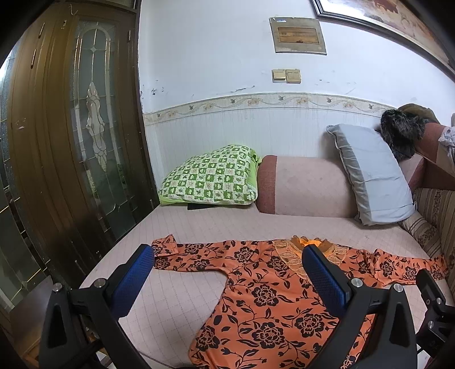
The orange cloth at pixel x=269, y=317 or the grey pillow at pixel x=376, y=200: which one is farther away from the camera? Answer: the grey pillow
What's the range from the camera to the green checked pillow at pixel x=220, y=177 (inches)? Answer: around 32.4 inches
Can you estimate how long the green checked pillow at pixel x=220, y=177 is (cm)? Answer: around 46.9 centimetres
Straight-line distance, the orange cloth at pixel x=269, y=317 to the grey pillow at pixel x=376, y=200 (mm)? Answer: around 623 millimetres
